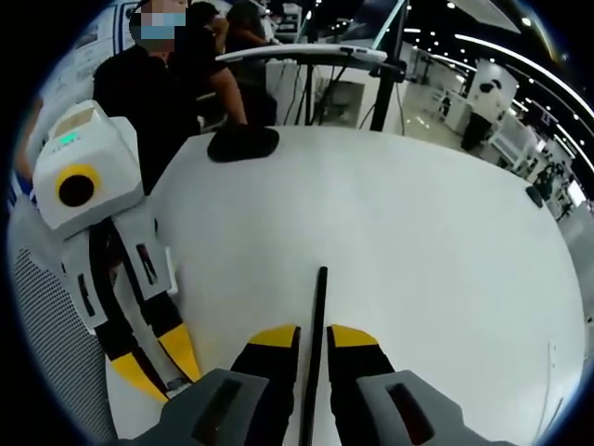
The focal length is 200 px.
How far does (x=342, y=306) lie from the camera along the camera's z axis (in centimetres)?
13.8

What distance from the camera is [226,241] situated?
0.165m

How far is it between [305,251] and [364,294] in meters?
0.060

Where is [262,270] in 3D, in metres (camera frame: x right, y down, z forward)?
(-0.034, 0.032, 0.152)

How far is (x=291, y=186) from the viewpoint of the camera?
0.210 metres

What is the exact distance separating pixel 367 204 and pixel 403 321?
0.123 metres

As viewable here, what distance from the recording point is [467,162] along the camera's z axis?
30.8 cm

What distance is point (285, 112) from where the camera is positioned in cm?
125.6

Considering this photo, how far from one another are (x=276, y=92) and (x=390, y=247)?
1.404m

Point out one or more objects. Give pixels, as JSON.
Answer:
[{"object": "cable", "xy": [320, 297]}]

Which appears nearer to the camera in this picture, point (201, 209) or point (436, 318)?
point (436, 318)

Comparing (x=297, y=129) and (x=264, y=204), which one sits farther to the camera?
(x=297, y=129)

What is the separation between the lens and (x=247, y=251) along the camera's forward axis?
161 mm

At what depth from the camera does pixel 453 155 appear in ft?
1.020

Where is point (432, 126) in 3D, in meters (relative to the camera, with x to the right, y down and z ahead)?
(2.147, -1.752, 2.461)

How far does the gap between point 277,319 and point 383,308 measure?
81 mm

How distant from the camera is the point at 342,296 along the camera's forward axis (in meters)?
0.142
